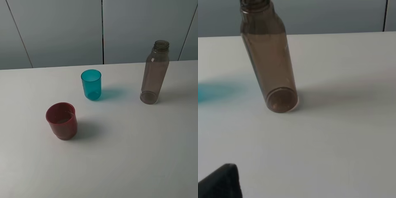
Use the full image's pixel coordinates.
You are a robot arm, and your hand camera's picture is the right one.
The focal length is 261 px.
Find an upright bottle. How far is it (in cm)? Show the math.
Location: (271, 60)
Opposite edges: (250, 59), (288, 50)
Apparent size = √((288 - 250)² + (59 - 50)²) = 39 px
Physical size ≈ 5.8 cm
Depth = focal length × physical size / apparent size = 261 × 5.8 / 39 = 38.8 cm
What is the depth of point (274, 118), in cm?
47.6
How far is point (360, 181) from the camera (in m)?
0.39
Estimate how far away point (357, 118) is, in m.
0.47
